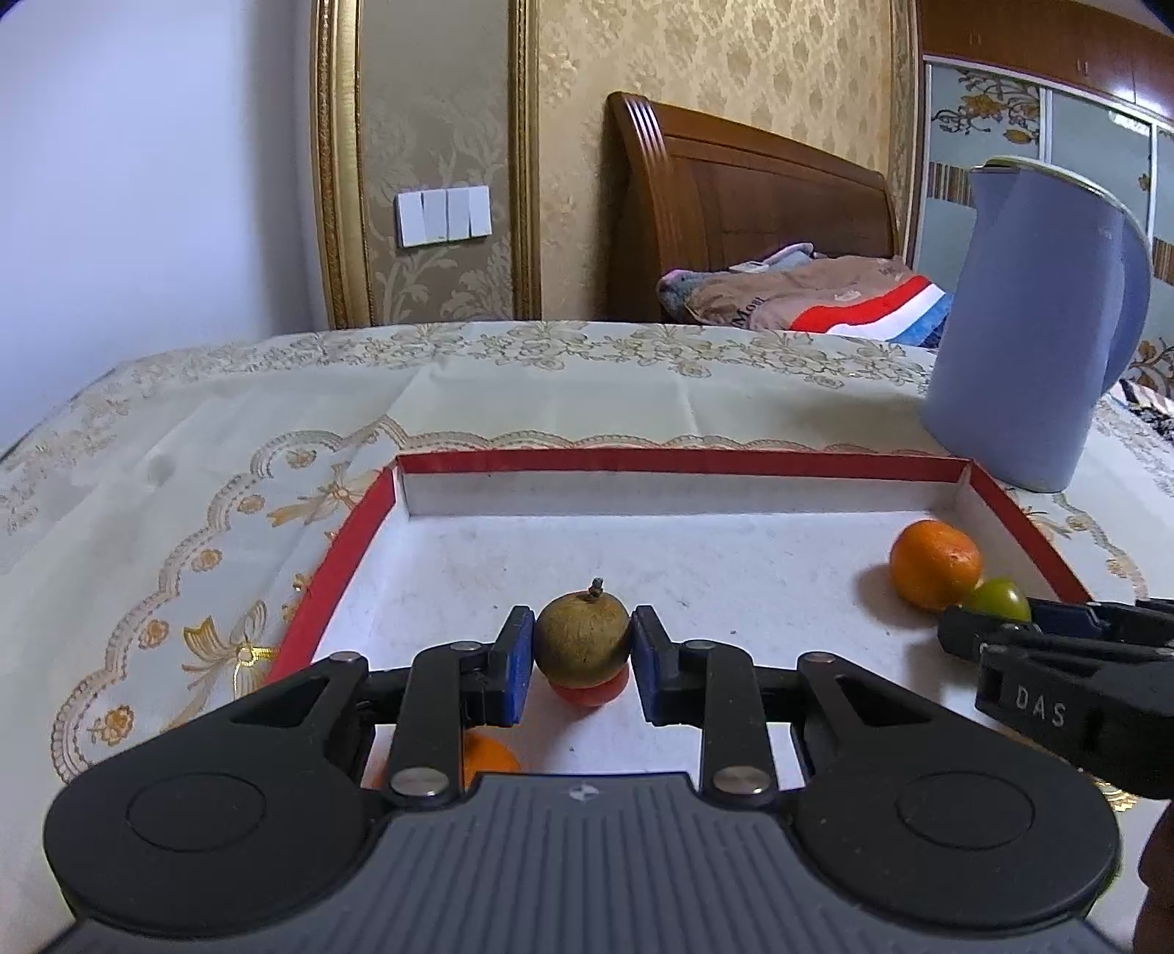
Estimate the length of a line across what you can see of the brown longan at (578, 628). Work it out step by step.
Physical size: about 2.6 cm
Edges: (561, 595), (605, 681)
Size in pixels = sqrt((605 - 561)^2 + (681 - 595)^2) = 97 px
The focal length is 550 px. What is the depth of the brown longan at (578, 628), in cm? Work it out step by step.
Depth = focal length * physical size / size in pixels = 550 * 2.6 / 97 = 14.7 cm
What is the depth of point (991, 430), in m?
0.310
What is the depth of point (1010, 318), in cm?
27.9
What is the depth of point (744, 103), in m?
1.245
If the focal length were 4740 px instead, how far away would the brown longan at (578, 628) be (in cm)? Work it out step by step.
Depth = focal length * physical size / size in pixels = 4740 * 2.6 / 97 = 127.1 cm
